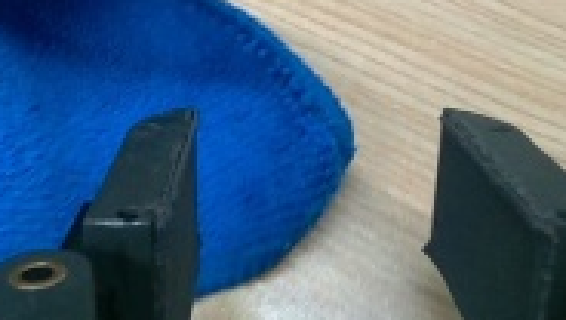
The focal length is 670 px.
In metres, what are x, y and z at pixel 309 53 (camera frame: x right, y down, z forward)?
(0.006, -0.023, 0.145)

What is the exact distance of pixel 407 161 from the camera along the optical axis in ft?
0.429

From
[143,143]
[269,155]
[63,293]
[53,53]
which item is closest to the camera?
[63,293]

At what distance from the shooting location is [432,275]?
0.393 feet

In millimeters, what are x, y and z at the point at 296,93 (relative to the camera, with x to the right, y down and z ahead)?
(2, -11, 110)

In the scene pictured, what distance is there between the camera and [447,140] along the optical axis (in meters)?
0.094

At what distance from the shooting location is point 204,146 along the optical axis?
0.113 metres

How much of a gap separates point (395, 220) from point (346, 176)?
12 mm

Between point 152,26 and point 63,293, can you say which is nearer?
point 63,293

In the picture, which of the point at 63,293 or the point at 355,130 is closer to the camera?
the point at 63,293

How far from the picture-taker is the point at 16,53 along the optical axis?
0.131m

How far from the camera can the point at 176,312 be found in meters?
0.080

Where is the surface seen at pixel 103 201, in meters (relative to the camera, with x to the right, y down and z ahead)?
(-0.020, 0.004, 0.073)

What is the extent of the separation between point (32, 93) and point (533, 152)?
3.33 inches

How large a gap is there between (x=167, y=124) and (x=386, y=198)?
5.1 cm

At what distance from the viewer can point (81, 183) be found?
0.114m

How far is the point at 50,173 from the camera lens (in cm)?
11.3

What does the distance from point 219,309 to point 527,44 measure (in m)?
0.084

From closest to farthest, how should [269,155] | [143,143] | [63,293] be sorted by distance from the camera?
1. [63,293]
2. [143,143]
3. [269,155]

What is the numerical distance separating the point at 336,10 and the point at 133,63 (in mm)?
50

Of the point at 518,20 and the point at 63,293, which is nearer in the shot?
the point at 63,293

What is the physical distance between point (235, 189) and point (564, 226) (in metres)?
0.052

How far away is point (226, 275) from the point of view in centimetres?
11.6
